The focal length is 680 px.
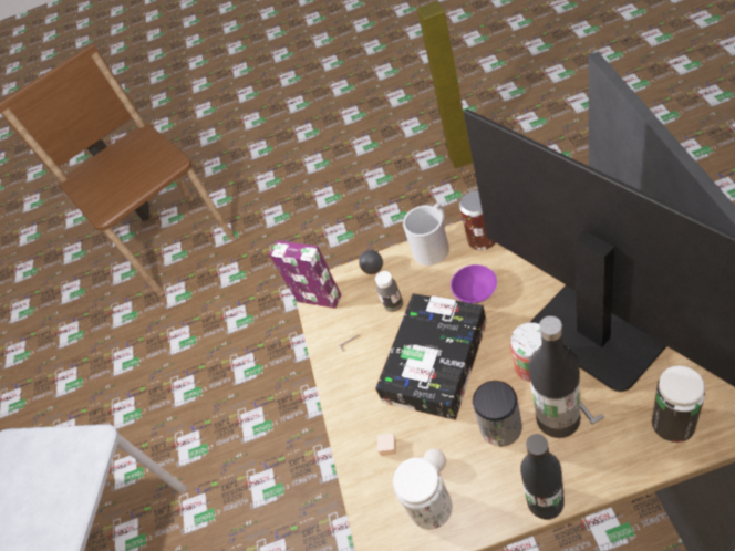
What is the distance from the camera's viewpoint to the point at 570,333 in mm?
1261

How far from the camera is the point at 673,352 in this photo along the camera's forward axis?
1.199 m

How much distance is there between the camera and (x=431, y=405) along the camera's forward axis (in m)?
1.210

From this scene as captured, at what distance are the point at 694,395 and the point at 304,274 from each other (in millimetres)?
733

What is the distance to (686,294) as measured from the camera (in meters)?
0.976

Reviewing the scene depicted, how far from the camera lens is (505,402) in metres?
1.107

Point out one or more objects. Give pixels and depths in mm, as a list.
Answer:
- jar (677,404): 1005 mm
- bottle (389,292): 1352 mm
- ball (371,262): 1436 mm

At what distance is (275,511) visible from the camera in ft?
7.271

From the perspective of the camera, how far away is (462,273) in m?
1.393

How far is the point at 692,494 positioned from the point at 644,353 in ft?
2.075

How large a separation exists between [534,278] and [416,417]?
14.58 inches

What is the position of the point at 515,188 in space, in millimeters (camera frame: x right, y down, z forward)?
(247, -145, 1134)

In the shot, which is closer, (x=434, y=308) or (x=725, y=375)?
(x=725, y=375)

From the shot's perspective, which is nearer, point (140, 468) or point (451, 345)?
point (451, 345)

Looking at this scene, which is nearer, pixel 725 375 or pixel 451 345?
pixel 725 375

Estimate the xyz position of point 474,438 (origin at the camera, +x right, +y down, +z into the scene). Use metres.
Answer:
(0.187, 0.286, 1.200)

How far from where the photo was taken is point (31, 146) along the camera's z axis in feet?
8.649

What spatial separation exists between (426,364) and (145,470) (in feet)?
5.140
